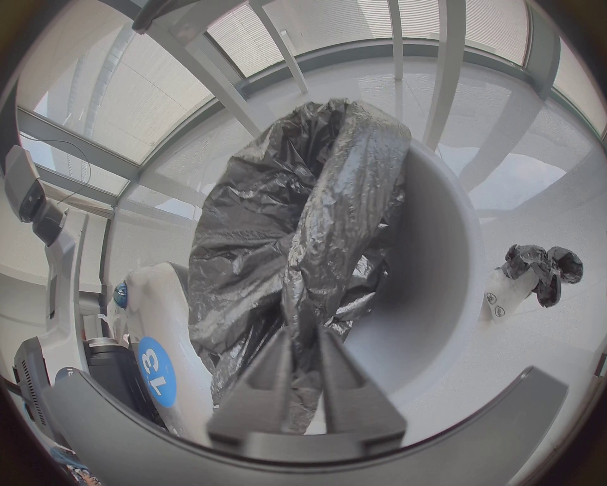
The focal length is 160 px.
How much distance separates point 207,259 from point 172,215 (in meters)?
0.762

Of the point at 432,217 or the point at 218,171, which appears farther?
the point at 218,171

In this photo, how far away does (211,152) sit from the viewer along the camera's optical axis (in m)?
0.617

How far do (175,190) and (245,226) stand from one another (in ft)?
2.840

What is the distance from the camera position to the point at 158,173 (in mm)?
870

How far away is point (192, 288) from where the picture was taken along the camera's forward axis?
12.2 cm

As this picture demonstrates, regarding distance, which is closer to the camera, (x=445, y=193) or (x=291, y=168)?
(x=445, y=193)

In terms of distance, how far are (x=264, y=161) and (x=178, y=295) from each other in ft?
0.651

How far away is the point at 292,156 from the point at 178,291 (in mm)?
217

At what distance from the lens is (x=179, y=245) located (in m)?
0.571

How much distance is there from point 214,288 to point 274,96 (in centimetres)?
76.8

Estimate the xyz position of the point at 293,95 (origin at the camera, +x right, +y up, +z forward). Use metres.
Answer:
(-0.038, 0.554, 0.487)

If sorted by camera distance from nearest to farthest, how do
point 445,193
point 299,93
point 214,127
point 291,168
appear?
point 445,193
point 291,168
point 299,93
point 214,127

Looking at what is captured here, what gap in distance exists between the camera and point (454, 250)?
7.3cm

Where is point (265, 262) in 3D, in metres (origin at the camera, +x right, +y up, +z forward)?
(-0.028, -0.015, 0.121)

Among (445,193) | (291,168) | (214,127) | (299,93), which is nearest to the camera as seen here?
(445,193)

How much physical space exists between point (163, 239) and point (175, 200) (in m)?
0.196

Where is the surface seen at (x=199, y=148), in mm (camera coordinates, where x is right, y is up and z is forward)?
(-537, 486, 681)

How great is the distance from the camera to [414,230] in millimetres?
105

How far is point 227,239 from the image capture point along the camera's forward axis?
0.414 feet

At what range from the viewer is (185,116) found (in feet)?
2.339

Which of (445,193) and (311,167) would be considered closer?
(445,193)

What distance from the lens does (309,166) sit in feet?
0.389
